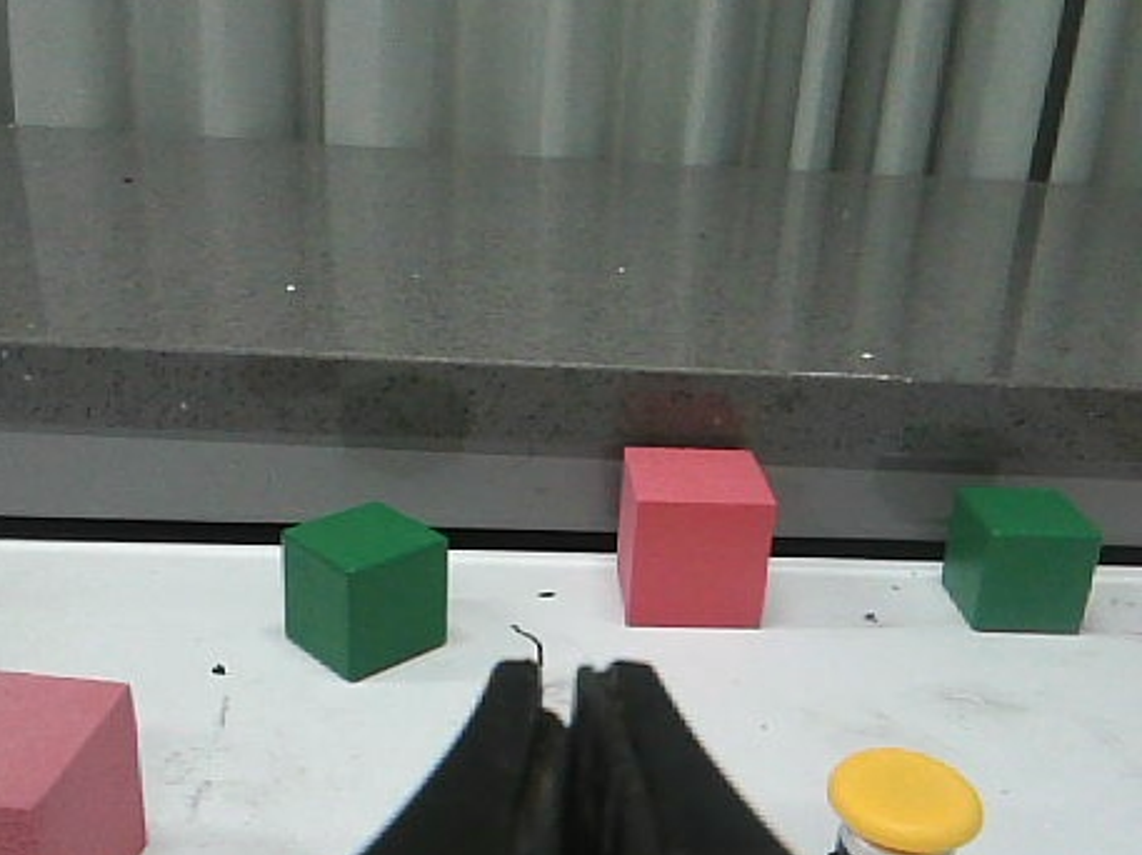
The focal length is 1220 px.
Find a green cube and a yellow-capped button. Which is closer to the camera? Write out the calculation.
Green cube: at (366, 566), depth ≈ 46.6 cm
Yellow-capped button: at (903, 801), depth ≈ 30.9 cm
Comparison: 30.9 < 46.6
Closer: yellow-capped button
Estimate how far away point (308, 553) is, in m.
0.476
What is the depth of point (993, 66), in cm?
114.8
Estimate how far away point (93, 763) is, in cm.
34.5
